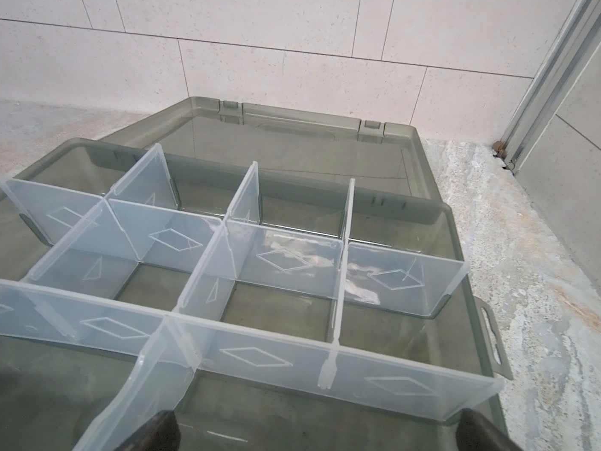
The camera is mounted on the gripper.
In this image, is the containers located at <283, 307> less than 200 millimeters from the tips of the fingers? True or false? true
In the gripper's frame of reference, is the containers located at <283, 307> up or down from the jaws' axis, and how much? down: 30 millimeters
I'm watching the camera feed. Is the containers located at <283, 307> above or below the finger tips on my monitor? above
